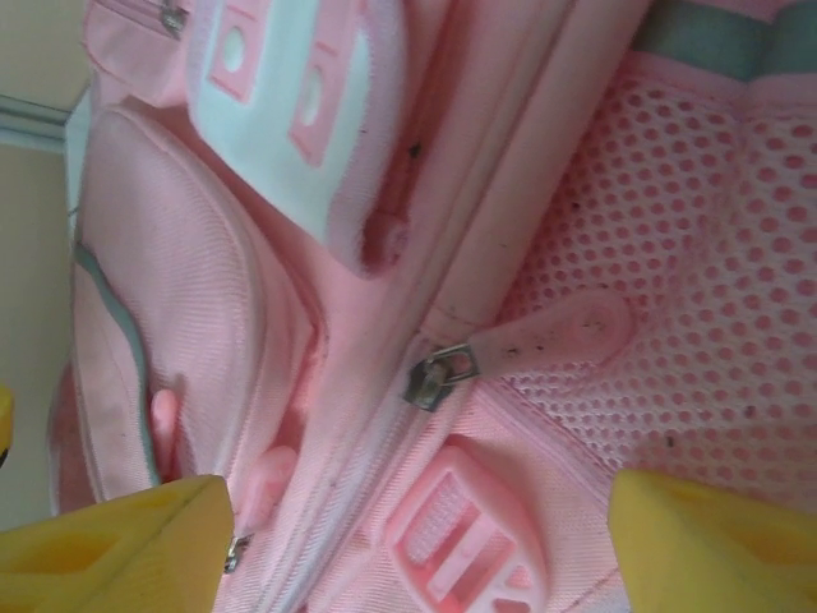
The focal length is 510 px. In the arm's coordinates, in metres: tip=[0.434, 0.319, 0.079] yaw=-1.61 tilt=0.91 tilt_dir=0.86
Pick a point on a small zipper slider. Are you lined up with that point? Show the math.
Small zipper slider: at (585, 326)
Spot straight below the gripper: (497, 472)
Error right in the picture ≈ 0.023 m
Error up in the picture ≈ 0.031 m
Picture right, in the arm's axes = (cos(yaw), sin(yaw)) = (cos(-1.61), sin(-1.61)) = (-0.039, -0.999)
Picture up, in the arm's axes = (-sin(yaw), cos(yaw)) = (0.999, -0.039)
Move = error right × picture right + error up × picture up = 0.023 × (-0.039, -0.999) + 0.031 × (0.999, -0.039) = (0.030, -0.024) m
Target = tip + move = (0.434, 0.319) + (0.030, -0.024) = (0.464, 0.295) m
Distance to move = √(0.030² + (-0.024)²) = 0.038 m
Lined up (within 0.02 m)? 0.038 ≥ 0.02, so no
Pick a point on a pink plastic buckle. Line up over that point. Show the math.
Pink plastic buckle: at (461, 535)
Spot straight below the gripper: (497, 472)
Error right in the picture ≈ -0.009 m
Error up in the picture ≈ -0.015 m
Picture right, in the arm's axes = (cos(yaw), sin(yaw)) = (cos(-1.61), sin(-1.61)) = (-0.039, -0.999)
Picture up, in the arm's axes = (-sin(yaw), cos(yaw)) = (0.999, -0.039)
Move = error right × picture right + error up × picture up = -0.009 × (-0.039, -0.999) + (-0.015) × (0.999, -0.039) = (-0.015, 0.010) m
Target = tip + move = (0.434, 0.319) + (-0.015, 0.010) = (0.419, 0.329) m
Distance to move = √((-0.015)² + 0.010²) = 0.018 m
Lined up already (within 0.02 m)? 0.018 < 0.02, so yes
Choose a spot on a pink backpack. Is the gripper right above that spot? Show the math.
Pink backpack: at (427, 267)
Spot straight below the gripper: (497, 472)
Error right in the picture ≈ -0.005 m
Error up in the picture ≈ 0.044 m
Picture right, in the arm's axes = (cos(yaw), sin(yaw)) = (cos(-1.61), sin(-1.61)) = (-0.039, -0.999)
Picture up, in the arm's axes = (-sin(yaw), cos(yaw)) = (0.999, -0.039)
Move = error right × picture right + error up × picture up = -0.005 × (-0.039, -0.999) + 0.044 × (0.999, -0.039) = (0.044, 0.003) m
Target = tip + move = (0.434, 0.319) + (0.044, 0.003) = (0.478, 0.322) m
Distance to move = √(0.044² + 0.003²) = 0.044 m
Lined up (within 0.02 m)? 0.044 ≥ 0.02, so no
